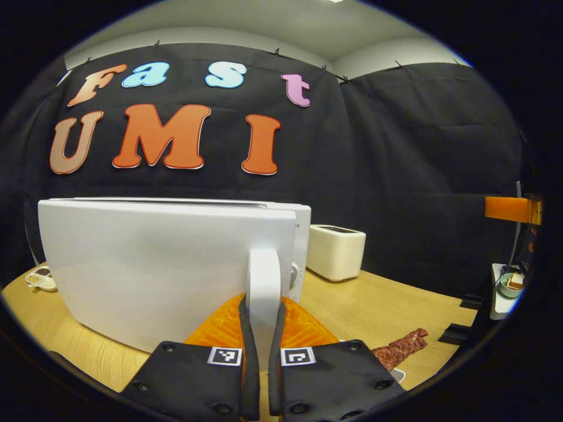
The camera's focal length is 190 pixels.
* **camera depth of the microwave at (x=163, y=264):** 0.116 meters
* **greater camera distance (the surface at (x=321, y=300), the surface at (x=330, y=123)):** The surface at (x=330, y=123)
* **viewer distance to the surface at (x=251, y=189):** 0.736 meters
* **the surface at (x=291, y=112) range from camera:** 0.800 meters
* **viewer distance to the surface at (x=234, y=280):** 0.132 meters
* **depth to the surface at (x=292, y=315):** 0.102 meters
